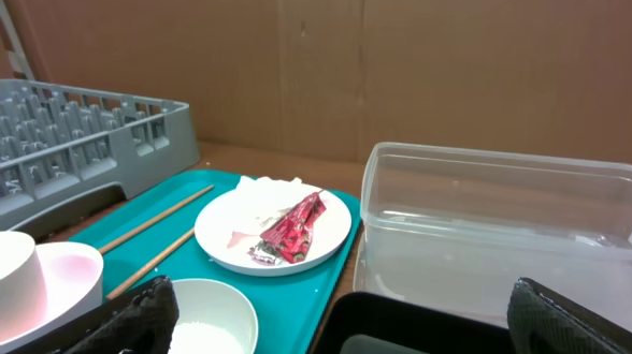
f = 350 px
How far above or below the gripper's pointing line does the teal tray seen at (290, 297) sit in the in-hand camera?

down by 184 millimeters

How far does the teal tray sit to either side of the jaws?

left by 50 millimeters

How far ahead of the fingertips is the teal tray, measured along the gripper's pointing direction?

183 millimeters

